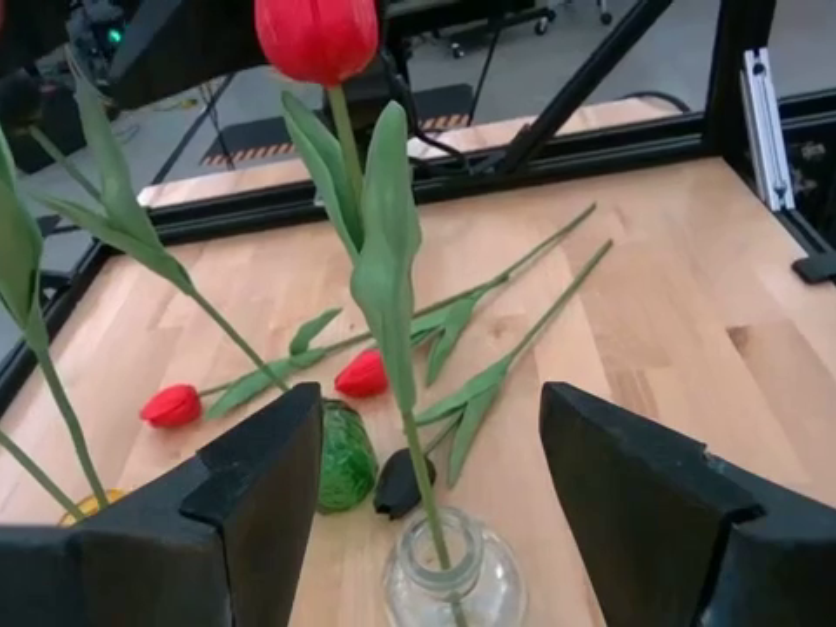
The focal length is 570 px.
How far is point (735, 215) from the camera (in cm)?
51.4
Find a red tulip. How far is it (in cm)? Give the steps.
Position in the image: (319, 33)
Edges: (260, 43), (377, 43)
Size in the image = 377 - 260 = 117 px
True size ~ 3.3 cm
Depth = focal length * true size / size in the image = 570 * 3.3 / 117 = 16.1 cm
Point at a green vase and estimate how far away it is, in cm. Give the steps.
Position in the image: (347, 479)
Edges: (346, 509), (352, 410)
Size in the image = sqrt((352 - 346)**2 + (509 - 410)**2) = 99 px
True size ~ 6.5 cm
Depth = focal length * true size / size in the image = 570 * 6.5 / 99 = 37.4 cm
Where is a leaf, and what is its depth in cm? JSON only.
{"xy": [312, 328], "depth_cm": 48.0}
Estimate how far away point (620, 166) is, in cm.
60.5
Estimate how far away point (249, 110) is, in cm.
344.7
